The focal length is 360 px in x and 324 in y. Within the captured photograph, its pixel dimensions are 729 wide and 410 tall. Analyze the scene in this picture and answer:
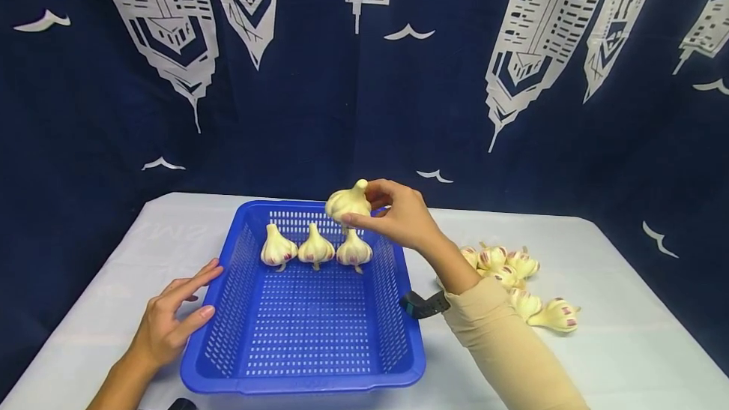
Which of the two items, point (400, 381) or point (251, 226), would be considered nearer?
point (400, 381)

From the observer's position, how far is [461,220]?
0.802 m

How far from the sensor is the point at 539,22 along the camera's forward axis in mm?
572

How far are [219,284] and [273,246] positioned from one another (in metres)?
0.141

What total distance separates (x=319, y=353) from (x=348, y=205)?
24.3 cm

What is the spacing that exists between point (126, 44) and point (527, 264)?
75.8 centimetres

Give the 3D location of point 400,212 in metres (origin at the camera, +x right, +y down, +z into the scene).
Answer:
(0.043, 0.010, 0.431)

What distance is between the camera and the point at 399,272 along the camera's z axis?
52.9cm

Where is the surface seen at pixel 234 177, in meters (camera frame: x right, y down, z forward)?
(-0.282, -0.066, 0.786)

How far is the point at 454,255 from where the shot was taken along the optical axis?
1.343ft

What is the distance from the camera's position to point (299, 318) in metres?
0.545

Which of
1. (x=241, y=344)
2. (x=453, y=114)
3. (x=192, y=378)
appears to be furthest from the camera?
(x=453, y=114)

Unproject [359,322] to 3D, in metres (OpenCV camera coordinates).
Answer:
(-0.008, 0.205, 0.553)

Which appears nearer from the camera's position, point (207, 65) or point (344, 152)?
point (207, 65)

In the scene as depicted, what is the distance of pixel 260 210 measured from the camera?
62.3 centimetres

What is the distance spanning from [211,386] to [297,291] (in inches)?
9.28

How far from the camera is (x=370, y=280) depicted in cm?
60.7

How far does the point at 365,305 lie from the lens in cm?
58.0

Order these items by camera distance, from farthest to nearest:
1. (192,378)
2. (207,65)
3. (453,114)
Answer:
(453,114) > (207,65) > (192,378)

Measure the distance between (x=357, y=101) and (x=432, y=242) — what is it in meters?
0.358

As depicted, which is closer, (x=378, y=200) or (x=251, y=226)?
(x=378, y=200)

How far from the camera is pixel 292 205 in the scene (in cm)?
63.6

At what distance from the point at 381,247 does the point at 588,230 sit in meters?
0.517
